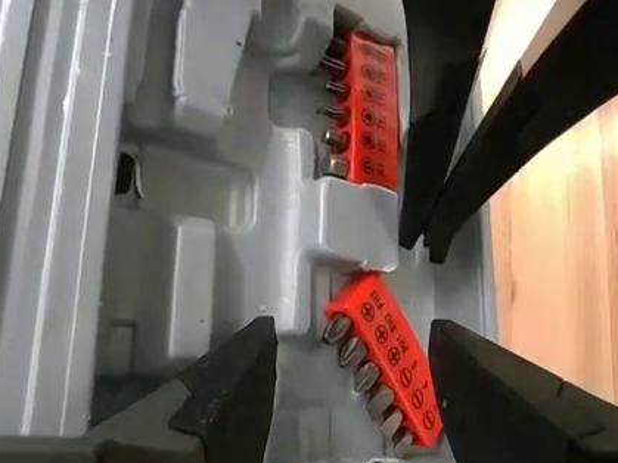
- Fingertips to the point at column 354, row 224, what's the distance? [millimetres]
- 33mm.
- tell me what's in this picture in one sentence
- a grey molded plastic tray holds two red holders of metal screwdriver bits, with black gripper fingers reaching in around one of them and a light wooden surface off to the right.
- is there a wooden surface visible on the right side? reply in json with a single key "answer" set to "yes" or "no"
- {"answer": "yes"}
